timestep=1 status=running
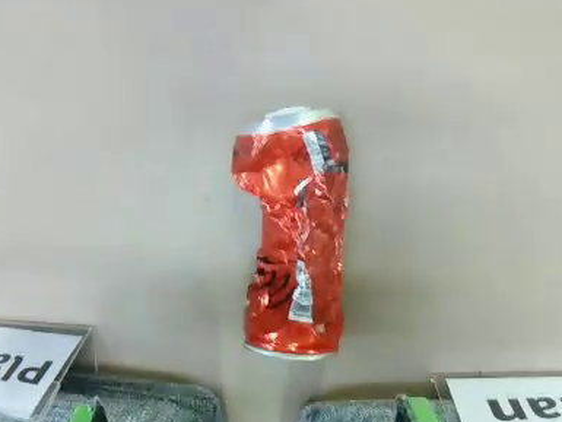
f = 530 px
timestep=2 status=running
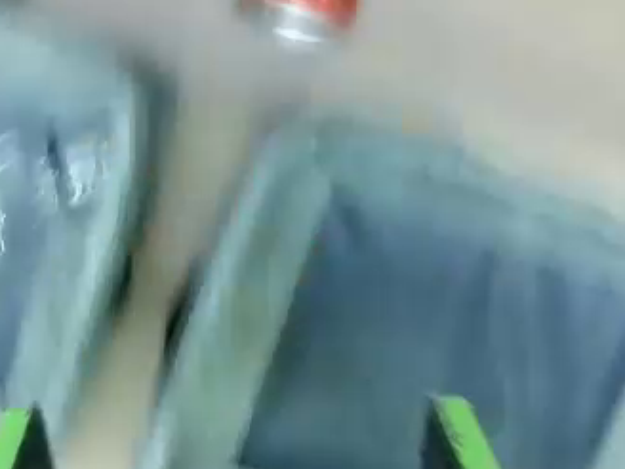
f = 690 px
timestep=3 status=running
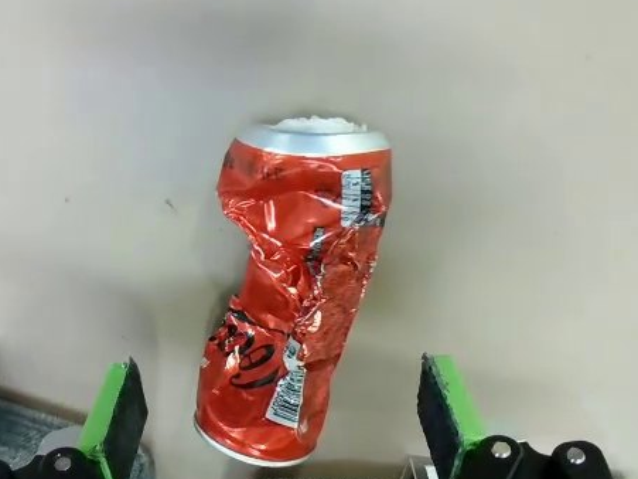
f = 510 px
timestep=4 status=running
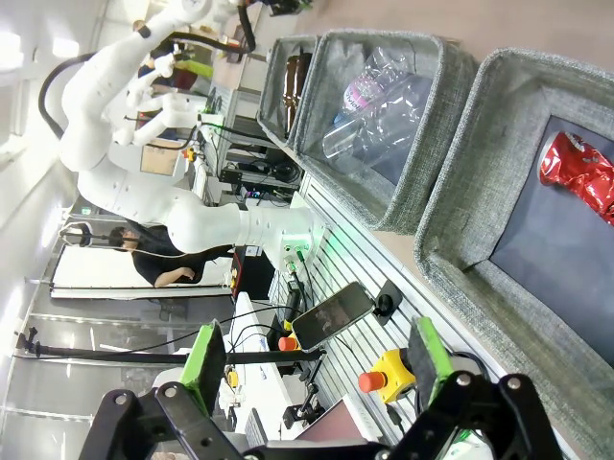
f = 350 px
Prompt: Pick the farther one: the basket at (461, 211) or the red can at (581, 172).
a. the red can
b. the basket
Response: b

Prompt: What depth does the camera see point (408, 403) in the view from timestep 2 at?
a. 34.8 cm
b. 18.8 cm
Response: a

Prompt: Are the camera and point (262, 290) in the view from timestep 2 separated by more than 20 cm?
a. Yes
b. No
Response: a

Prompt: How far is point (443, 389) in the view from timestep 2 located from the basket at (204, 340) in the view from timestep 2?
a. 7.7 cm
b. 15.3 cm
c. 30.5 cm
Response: b

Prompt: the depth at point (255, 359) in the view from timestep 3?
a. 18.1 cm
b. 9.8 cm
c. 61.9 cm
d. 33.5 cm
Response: a

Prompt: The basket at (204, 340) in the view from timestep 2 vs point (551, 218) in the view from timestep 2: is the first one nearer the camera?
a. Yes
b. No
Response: a

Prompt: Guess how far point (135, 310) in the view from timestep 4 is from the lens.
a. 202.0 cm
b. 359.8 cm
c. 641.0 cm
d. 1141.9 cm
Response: b

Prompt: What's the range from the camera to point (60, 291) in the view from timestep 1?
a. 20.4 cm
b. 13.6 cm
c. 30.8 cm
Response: c

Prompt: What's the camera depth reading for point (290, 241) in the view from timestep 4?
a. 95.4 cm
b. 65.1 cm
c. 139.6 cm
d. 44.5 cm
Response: a

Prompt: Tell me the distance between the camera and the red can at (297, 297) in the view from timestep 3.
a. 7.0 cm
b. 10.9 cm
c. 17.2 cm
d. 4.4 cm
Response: c

